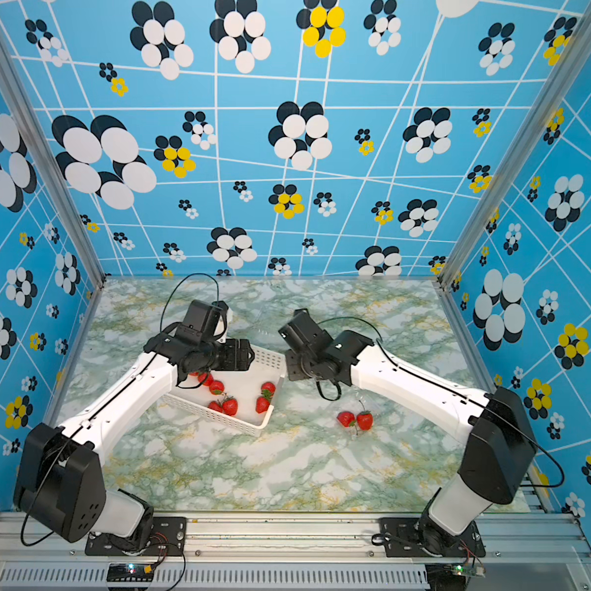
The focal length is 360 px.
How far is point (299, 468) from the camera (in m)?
0.846
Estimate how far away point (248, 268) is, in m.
1.247
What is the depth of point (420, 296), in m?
1.179
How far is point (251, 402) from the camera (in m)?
0.942
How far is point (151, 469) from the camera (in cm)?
84.5
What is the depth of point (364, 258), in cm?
121.0
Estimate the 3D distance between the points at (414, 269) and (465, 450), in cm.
90.1
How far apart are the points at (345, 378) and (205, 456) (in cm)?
45.2
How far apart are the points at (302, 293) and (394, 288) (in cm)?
30.9
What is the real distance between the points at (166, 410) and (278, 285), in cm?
54.0
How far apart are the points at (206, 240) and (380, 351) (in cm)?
74.5
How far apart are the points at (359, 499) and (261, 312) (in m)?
0.567
